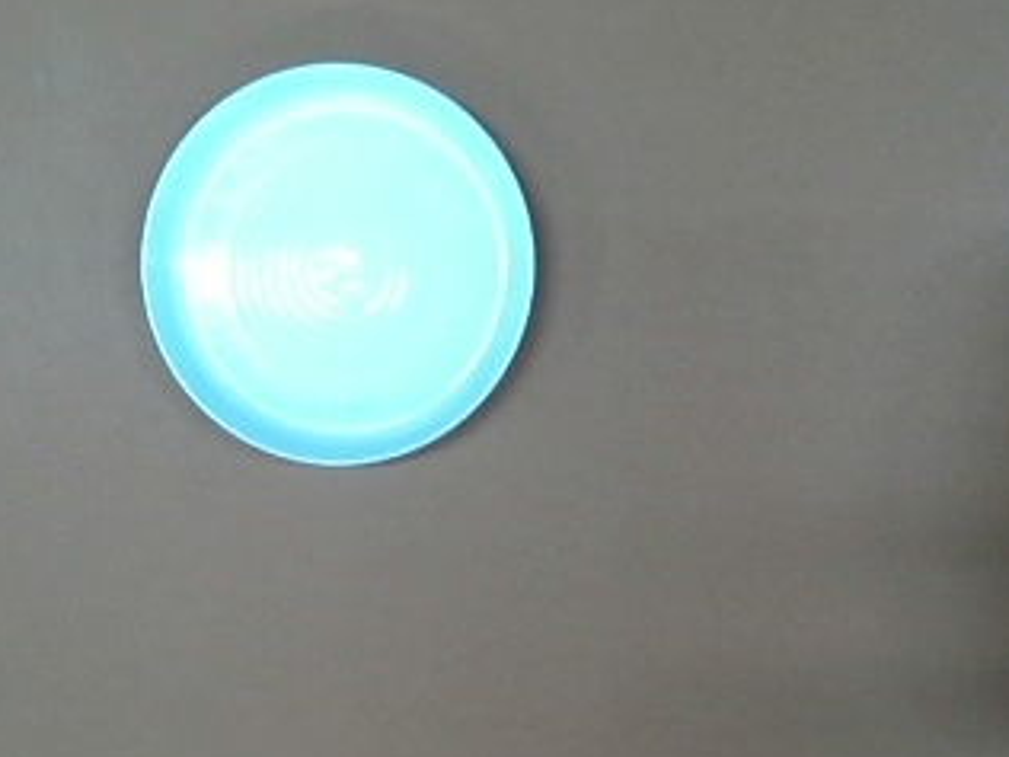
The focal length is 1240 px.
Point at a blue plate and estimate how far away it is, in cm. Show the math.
Position in the image: (340, 237)
Endpoints: (340, 65), (340, 464)
Size in the image = 464 − 65 = 399 px
Physical size ≈ 18.5 cm
Depth = focal length × physical size ÷ size in the image = 1240 × 18.5 ÷ 399 = 57.5 cm
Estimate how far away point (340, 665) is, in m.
0.614
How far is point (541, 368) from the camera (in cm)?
59.4
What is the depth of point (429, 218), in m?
0.582
